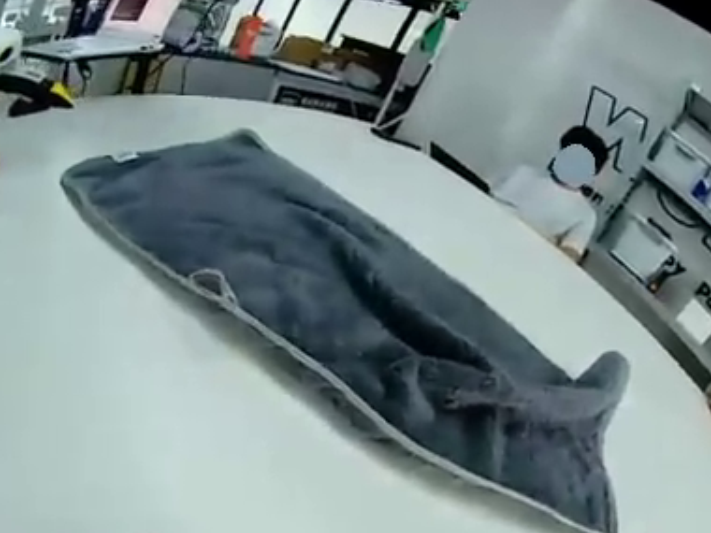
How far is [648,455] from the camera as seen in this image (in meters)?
0.348

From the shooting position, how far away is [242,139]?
601 mm

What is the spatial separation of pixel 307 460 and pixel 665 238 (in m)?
2.267

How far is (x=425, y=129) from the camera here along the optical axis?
2.966 metres

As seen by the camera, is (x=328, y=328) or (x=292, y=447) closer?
(x=292, y=447)

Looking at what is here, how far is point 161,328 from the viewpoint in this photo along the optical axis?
257 mm

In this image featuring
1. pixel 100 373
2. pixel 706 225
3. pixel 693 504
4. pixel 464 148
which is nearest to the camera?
pixel 100 373

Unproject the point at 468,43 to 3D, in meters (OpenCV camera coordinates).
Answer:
(0.809, -1.817, 2.669)

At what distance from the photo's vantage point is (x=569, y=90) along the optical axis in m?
2.401

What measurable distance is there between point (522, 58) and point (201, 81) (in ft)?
7.155

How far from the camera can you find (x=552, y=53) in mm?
2377

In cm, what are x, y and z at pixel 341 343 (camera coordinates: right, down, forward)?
(-1.1, 5.8, 29.7)

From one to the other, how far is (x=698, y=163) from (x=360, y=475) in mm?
2397

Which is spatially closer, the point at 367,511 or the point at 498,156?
the point at 367,511

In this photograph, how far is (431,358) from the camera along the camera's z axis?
0.968 feet

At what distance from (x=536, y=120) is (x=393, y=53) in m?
1.692

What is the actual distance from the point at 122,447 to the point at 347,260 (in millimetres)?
272

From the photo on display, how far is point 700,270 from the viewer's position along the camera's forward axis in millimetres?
1994

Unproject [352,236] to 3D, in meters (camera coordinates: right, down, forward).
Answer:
(-0.003, -0.033, 0.431)

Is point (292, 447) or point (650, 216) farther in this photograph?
point (650, 216)

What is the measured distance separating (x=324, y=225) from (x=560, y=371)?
317 mm

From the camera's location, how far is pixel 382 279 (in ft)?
1.197

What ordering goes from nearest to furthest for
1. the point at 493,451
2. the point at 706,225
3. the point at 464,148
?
the point at 493,451 < the point at 706,225 < the point at 464,148
